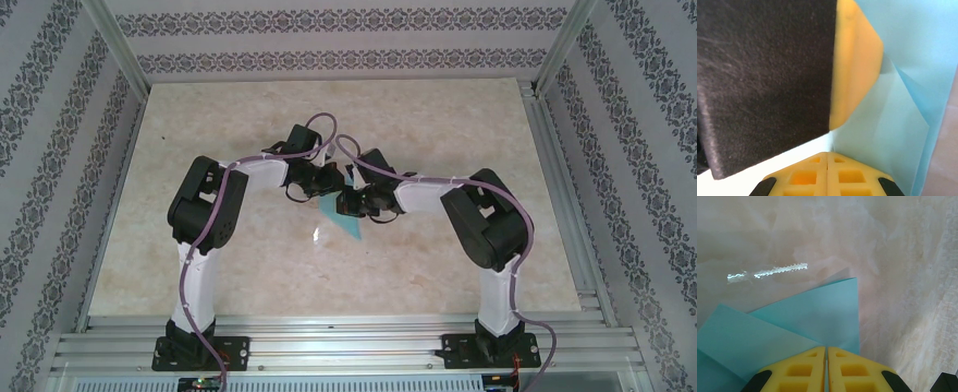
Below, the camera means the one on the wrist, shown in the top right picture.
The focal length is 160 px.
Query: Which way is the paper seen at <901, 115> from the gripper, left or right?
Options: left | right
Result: right
